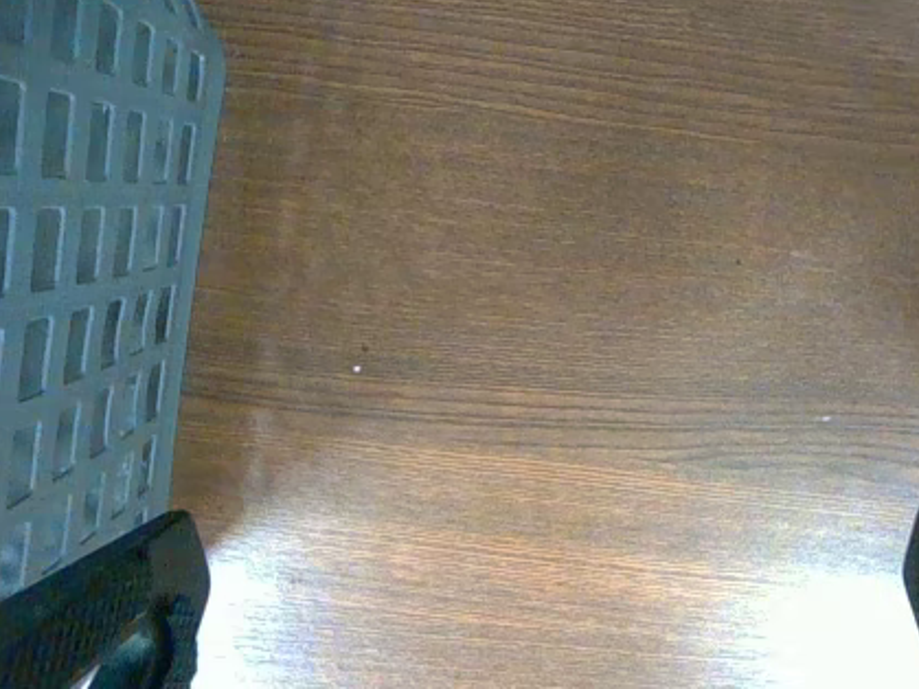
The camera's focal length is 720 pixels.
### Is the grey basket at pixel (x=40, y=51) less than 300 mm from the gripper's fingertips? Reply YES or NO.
YES

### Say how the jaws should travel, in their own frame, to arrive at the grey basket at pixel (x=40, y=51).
158 mm left, 45 mm up, 153 mm forward

